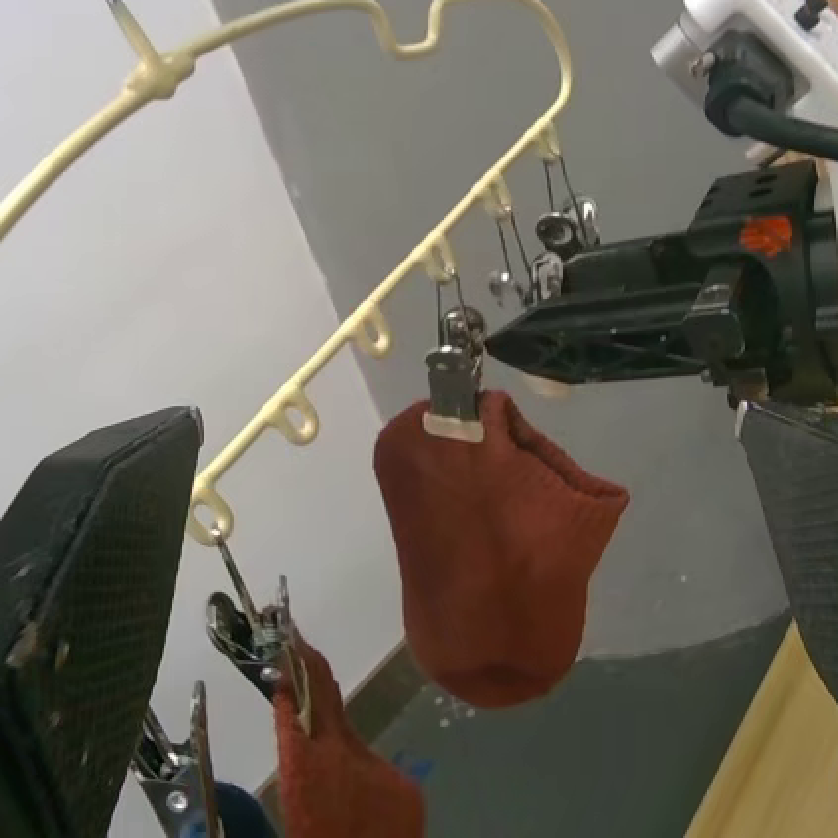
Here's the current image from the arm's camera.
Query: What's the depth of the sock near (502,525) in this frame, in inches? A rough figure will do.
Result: 10 in
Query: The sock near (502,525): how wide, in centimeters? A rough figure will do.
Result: 7 cm
